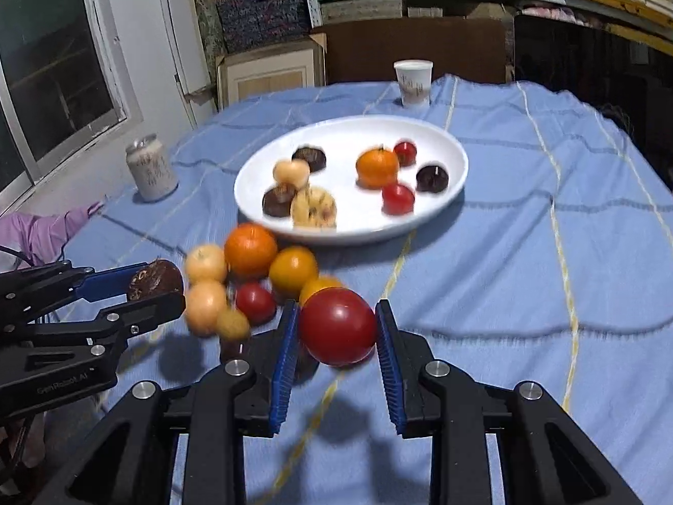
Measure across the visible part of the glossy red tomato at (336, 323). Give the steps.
Real size: about 3.1 cm
Edges: (328, 288), (347, 365)
Size in the image = sqrt((347 - 328)^2 + (365 - 288)^2) = 79 px
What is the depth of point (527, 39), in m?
0.921
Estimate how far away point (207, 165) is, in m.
0.458
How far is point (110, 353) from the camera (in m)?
0.102
